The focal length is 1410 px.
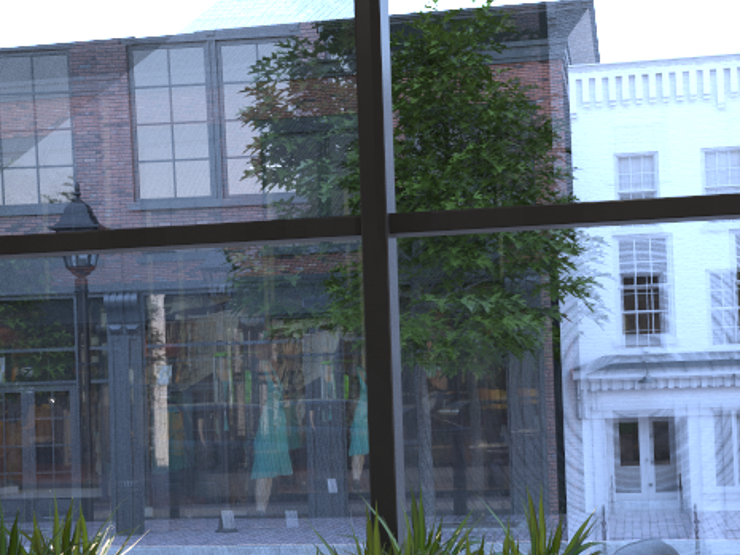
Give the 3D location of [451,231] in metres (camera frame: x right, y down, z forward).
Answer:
(0.31, -0.17, 5.36)

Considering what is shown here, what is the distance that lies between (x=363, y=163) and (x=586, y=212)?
2.80ft

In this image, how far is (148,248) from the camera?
5.61m

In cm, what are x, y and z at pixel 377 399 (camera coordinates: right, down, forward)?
(3, 46, 528)

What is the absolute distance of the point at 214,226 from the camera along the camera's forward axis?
550 cm

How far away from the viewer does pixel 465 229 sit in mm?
5325

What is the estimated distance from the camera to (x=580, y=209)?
5246 mm

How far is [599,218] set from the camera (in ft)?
17.2

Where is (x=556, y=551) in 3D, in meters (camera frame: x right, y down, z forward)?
(0.66, 0.97, 4.95)

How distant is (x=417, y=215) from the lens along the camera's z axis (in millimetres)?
5359

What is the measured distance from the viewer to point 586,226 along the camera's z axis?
536 centimetres

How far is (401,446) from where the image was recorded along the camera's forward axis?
17.8 ft

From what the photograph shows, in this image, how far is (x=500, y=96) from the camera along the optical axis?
20.5 m
